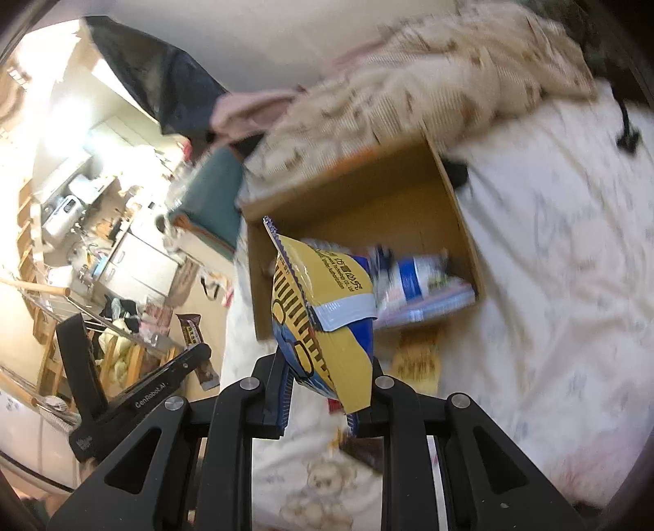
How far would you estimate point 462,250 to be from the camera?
278 millimetres

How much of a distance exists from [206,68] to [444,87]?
1.618 m

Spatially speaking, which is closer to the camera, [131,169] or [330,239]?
[330,239]

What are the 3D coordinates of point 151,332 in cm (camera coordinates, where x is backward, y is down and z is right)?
(-190.7, 56.1, -151.9)

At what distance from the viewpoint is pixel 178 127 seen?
2.637 feet

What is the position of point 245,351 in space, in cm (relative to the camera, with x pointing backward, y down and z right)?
(-45.7, 15.5, -13.9)

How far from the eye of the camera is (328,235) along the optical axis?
0.399m

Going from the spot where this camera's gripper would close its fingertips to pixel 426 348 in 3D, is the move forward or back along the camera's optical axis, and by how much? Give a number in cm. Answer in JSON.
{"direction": "forward", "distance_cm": 11.6}

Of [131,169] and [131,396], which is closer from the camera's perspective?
[131,396]

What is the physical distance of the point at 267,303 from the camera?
35.6cm

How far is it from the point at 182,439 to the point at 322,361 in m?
0.050

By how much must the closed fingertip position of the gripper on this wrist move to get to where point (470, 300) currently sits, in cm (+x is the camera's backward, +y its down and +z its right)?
(-7.5, -0.9, 14.3)

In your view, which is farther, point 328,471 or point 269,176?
point 269,176

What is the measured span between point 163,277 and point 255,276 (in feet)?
8.679

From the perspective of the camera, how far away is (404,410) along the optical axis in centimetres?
6.3

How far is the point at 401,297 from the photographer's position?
0.800 feet

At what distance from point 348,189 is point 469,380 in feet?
0.902

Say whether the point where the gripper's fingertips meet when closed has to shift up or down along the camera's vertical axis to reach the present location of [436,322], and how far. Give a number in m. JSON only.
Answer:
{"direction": "down", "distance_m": 0.024}

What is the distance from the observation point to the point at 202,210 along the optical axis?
64.7 cm

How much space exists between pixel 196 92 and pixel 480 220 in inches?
46.42

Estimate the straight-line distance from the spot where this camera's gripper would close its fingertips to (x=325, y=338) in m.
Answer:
0.060

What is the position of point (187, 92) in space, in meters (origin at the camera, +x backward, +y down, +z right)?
(-0.806, -0.806, -0.584)

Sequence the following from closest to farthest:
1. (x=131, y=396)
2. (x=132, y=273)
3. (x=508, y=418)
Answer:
(x=131, y=396)
(x=508, y=418)
(x=132, y=273)

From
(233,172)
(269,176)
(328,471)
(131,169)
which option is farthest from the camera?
(131,169)

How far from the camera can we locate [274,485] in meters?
0.259

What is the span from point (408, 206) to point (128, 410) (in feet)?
1.260

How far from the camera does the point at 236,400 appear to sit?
2.70 inches
